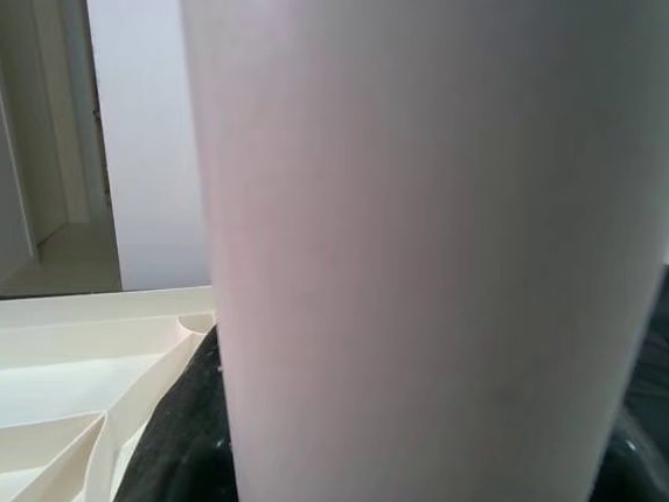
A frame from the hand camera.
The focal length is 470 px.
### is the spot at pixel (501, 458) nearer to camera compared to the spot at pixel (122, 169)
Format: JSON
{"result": true}

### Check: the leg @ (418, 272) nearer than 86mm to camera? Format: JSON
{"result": true}

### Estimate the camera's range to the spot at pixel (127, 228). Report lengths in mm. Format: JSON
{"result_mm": 443}

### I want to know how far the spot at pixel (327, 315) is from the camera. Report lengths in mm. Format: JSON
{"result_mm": 50}

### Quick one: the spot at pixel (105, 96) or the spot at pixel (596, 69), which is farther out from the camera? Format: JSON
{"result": "spot at pixel (105, 96)"}

